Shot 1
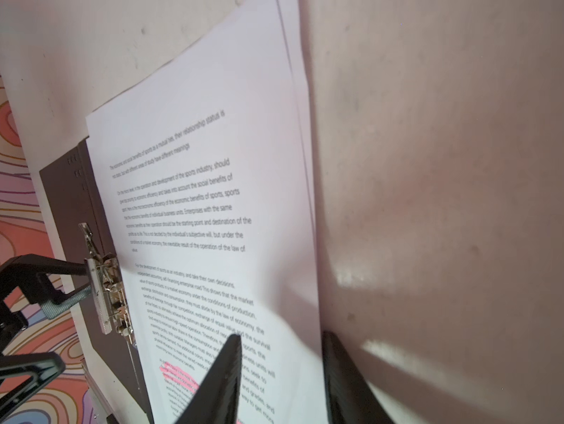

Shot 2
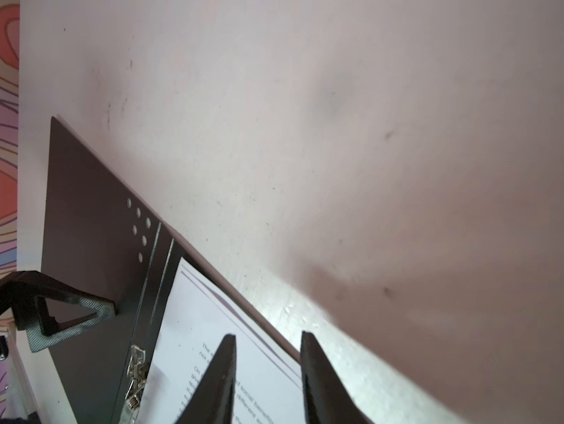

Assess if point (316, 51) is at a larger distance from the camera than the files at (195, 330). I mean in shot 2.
no
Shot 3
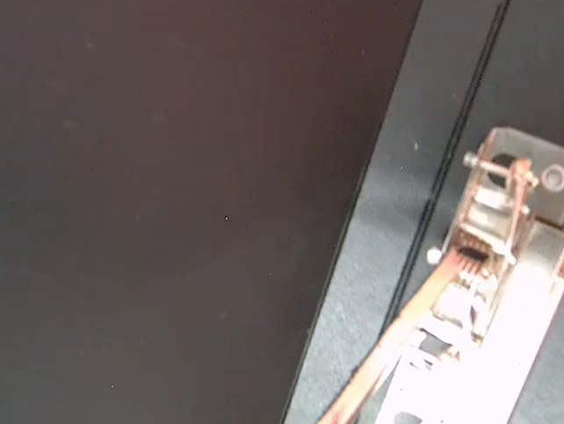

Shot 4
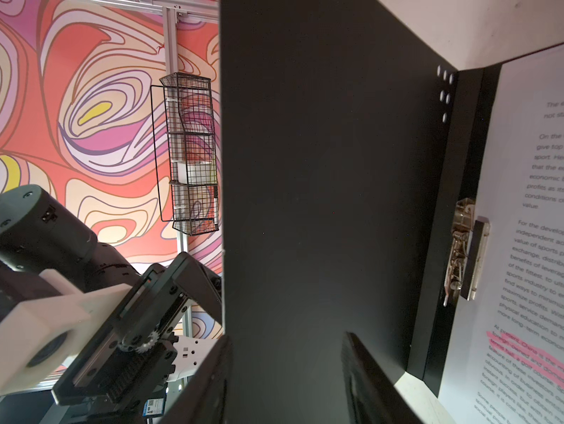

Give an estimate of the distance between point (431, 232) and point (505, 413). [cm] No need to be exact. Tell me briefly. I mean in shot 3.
Measured point to point, point (431, 232) and point (505, 413) are 5cm apart.
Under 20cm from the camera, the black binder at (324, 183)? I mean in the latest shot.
yes
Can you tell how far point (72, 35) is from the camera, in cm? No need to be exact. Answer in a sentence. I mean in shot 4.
From where the picture was taken, point (72, 35) is about 59cm away.
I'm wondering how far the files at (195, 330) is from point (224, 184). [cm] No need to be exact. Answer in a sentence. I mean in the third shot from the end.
Point (224, 184) and the files at (195, 330) sit about 9cm from each other.
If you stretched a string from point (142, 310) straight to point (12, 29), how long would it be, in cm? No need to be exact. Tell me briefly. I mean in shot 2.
The distance of point (142, 310) from point (12, 29) is about 51cm.
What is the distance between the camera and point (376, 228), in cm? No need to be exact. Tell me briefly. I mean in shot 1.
Point (376, 228) lies at roughly 7cm from the camera.
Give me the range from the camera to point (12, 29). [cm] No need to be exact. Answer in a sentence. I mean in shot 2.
The distance from the camera to point (12, 29) comes out to 36cm.
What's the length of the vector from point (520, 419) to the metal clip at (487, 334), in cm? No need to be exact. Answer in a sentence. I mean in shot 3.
The distance separating point (520, 419) and the metal clip at (487, 334) is roughly 2cm.
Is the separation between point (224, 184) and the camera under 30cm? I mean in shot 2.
yes
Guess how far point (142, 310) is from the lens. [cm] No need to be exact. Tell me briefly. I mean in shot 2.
From the lens, point (142, 310) is about 18cm away.
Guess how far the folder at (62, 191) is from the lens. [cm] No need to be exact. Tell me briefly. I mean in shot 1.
The depth at the folder at (62, 191) is 32cm.
